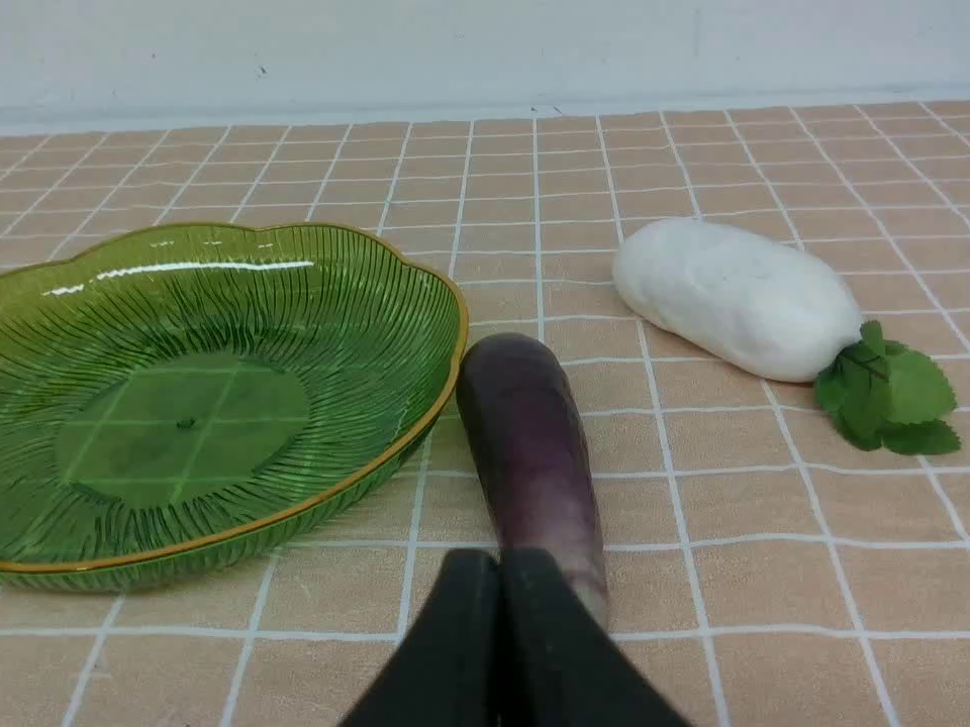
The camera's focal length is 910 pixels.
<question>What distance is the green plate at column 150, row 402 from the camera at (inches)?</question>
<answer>~16.3 inches</answer>
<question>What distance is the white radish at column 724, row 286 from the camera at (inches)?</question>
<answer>~15.7 inches</answer>
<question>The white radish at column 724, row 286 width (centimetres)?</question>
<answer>~5.6 centimetres</answer>
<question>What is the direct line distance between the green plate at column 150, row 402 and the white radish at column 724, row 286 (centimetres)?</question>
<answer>~26.0 centimetres</answer>
